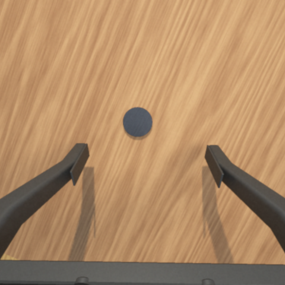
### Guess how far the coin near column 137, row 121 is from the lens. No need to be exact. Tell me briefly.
0.14 meters from the camera.

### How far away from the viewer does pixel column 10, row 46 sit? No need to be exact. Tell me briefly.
About 0.14 meters.

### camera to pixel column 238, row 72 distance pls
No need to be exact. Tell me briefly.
It's about 0.13 meters away.

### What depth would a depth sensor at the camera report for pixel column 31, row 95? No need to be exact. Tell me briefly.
I'd estimate 0.14 meters.

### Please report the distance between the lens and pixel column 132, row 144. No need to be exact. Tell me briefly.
That's 0.14 meters.

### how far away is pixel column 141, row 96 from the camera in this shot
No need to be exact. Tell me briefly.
The depth is 0.14 meters.

